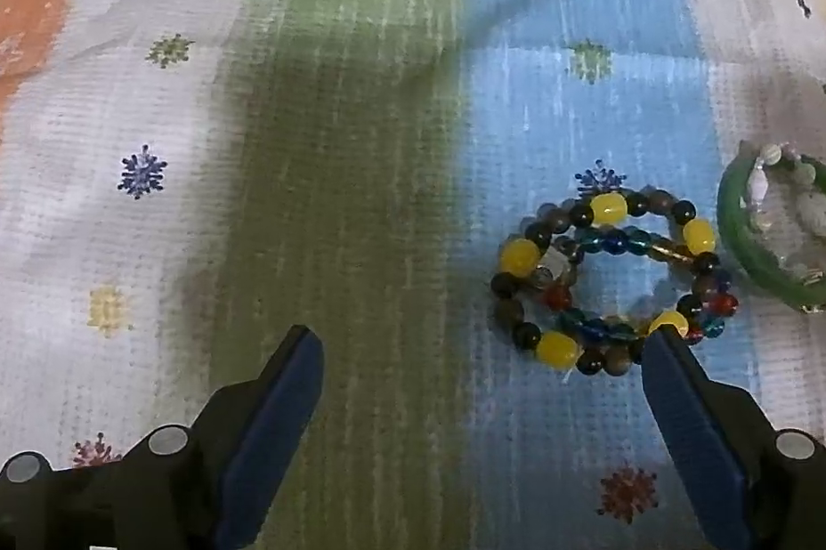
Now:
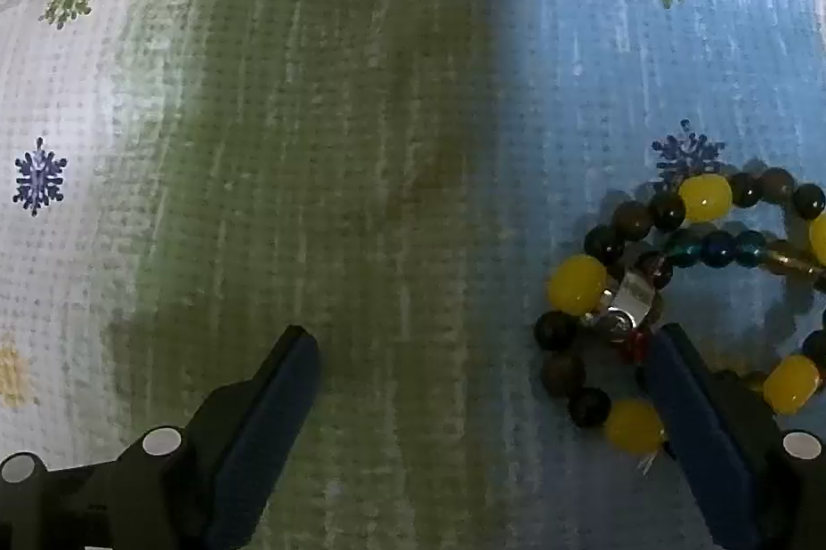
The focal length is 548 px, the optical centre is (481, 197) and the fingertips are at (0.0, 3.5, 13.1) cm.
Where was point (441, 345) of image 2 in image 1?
[432, 290]
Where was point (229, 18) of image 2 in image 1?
[293, 77]
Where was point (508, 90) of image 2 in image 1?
[480, 138]
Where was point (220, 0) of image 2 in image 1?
[287, 64]
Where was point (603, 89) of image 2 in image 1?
[543, 139]
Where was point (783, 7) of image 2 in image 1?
[680, 82]
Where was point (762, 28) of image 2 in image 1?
[662, 97]
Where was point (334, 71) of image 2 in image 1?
[365, 119]
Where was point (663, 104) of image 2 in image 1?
[584, 149]
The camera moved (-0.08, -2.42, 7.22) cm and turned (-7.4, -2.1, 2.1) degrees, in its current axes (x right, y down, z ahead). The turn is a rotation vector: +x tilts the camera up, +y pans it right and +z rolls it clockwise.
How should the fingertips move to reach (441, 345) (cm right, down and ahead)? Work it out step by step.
In image 1: (432, 290)
Lens distortion: small
Corrected for the turn = (432, 290) rotated by (7.4, 2.1, -2.1) degrees = (455, 220)
Parallax in y = 220 - 345 = -125 px
Pixels from centre = 220 - 197 = 23 px
Depth = (focal length * move down - pixels from centre * move ahead) / parallax = (548 * (-2.42) - 23 * 7.22) / (-125) = (-1326.16 - 166.06) / (-125) = -1492.22 / (-125) = 11.9 cm
Right of the camera = (x - centre x) * depth / focal length = (441 - 481) * 11.9 / 548 = -0.9 cm
Down from the camera = (y - centre y) * depth / focal length = (345 - 197) * 11.9 / 548 = 3.2 cm
From the fingertips = (right, down, depth) - fingertips = (-0.9, 3.2, 11.9) - (0.0, 3.5, 13.1) = (-0.9, -0.3, -1.2) cm
Is that point where the fingertips would close? yes
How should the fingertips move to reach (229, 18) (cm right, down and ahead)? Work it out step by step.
In image 1: (293, 77)
Lens distortion: too large to triangulate
Estimated depth ≈ 13.8 cm
Right of the camera ≈ -7.2 cm
Down from the camera ≈ -5.1 cm
From the fingertips = (right, down, depth) - fingertips = (-7.2, -5.1, 13.8) - (0.0, 3.5, 13.1) = (-7.2, -8.6, 0.7) cm
Is that point where the fingertips would close? no
